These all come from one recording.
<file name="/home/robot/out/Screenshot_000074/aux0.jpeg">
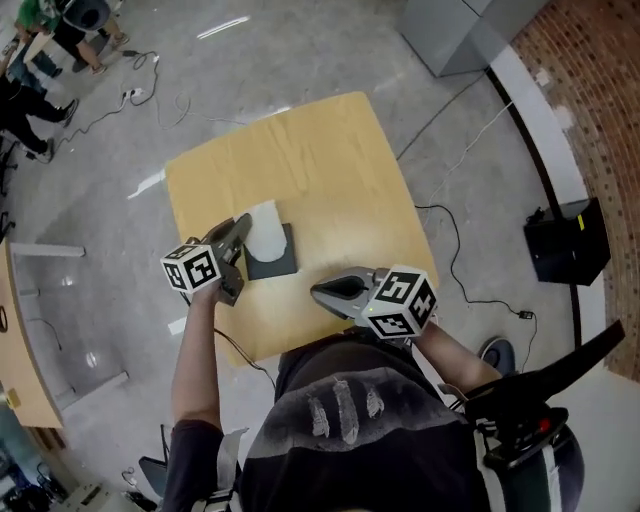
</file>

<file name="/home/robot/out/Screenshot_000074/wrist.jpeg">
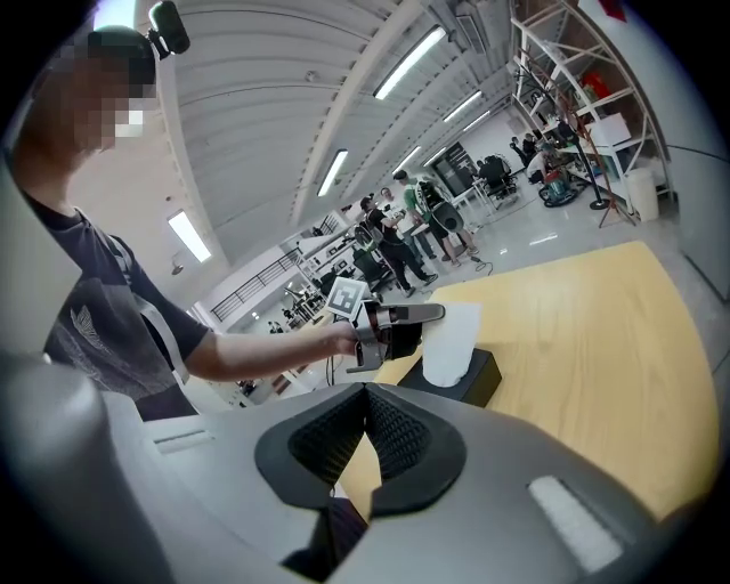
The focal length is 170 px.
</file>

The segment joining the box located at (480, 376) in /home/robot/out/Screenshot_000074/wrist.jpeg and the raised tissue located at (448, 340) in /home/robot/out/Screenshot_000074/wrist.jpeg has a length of 0.07 meters.
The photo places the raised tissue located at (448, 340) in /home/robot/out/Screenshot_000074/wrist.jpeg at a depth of 0.24 meters.
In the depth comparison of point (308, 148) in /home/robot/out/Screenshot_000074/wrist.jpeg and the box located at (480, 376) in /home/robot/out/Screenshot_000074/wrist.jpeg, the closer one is the box located at (480, 376) in /home/robot/out/Screenshot_000074/wrist.jpeg.
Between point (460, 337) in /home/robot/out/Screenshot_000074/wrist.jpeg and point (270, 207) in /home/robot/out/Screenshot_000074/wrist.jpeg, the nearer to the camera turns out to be point (460, 337) in /home/robot/out/Screenshot_000074/wrist.jpeg.
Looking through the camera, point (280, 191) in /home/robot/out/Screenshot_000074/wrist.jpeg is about 2.66 meters away.
